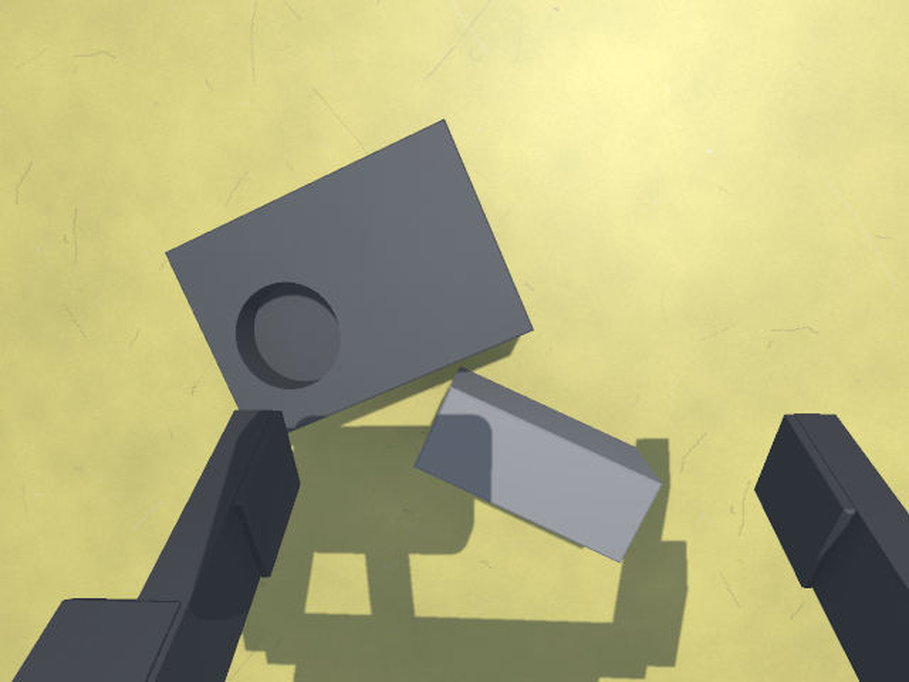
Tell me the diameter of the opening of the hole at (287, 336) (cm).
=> 3
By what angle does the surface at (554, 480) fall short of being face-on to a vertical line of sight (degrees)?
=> 0
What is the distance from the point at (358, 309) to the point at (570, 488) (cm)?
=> 8
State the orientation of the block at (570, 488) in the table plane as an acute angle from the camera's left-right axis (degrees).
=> 24
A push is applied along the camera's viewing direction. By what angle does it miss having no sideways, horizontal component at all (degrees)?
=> 9
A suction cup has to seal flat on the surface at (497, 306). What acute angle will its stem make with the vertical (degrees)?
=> 0
